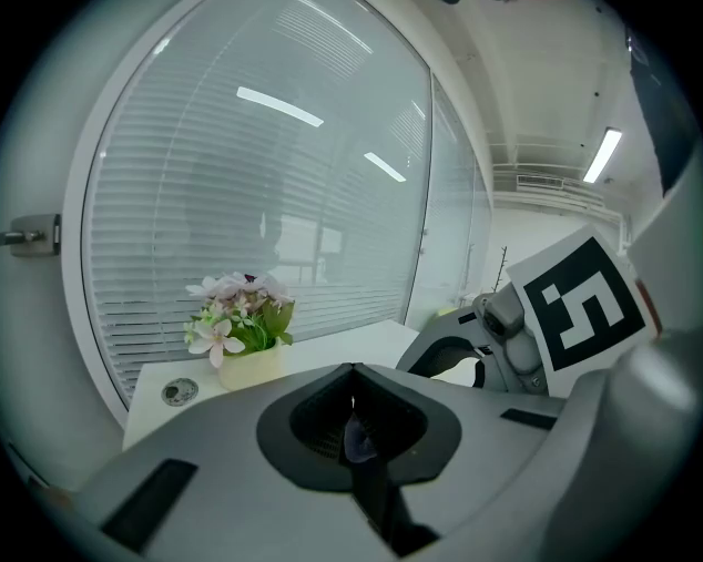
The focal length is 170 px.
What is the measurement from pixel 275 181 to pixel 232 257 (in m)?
0.193

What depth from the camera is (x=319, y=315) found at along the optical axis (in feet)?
1.583

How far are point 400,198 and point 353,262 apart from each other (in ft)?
1.094

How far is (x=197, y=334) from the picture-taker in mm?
160

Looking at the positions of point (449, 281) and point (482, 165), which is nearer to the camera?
point (449, 281)

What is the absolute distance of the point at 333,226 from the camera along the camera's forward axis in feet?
1.477

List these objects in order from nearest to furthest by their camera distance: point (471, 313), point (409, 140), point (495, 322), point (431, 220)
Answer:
point (495, 322) < point (471, 313) < point (409, 140) < point (431, 220)

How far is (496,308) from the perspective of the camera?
0.282 feet

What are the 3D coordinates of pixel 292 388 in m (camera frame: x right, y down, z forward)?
(-0.028, 0.050, 0.068)

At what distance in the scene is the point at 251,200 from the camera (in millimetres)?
305

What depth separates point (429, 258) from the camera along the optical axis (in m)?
0.846

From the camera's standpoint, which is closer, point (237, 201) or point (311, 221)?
point (237, 201)

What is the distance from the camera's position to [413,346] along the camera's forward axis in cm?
15.2

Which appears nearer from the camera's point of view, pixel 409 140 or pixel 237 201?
pixel 237 201

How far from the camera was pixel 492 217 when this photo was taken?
2510 mm

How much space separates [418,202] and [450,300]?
1.019m

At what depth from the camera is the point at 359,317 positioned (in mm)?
599

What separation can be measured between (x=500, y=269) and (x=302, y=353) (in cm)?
345.5

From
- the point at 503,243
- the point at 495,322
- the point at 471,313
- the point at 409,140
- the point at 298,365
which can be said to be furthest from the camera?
the point at 503,243

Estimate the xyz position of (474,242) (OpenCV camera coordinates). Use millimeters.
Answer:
(1362, -435, 1612)

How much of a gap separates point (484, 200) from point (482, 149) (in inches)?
27.06

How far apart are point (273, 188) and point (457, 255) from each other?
1357 millimetres

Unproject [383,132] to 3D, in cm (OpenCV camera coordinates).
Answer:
(11.2, -52.7, 47.8)
